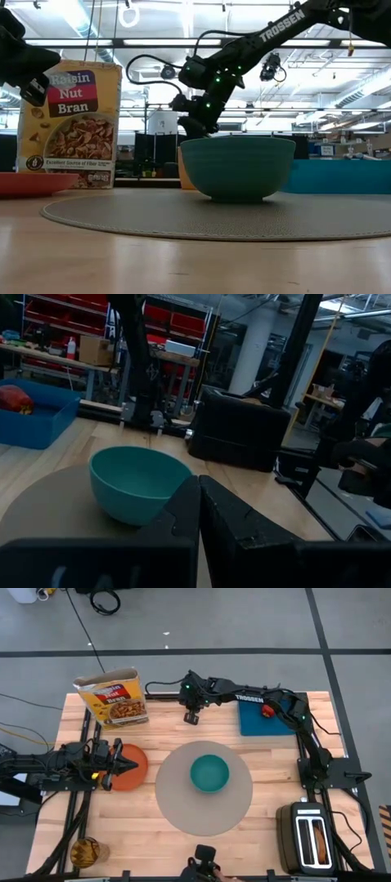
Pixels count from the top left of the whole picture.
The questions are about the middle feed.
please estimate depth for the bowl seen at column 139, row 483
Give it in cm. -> roughly 43.1 centimetres
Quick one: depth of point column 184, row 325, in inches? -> roughly 157.0 inches
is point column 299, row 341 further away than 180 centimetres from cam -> nope
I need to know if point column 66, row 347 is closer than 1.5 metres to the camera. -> nope
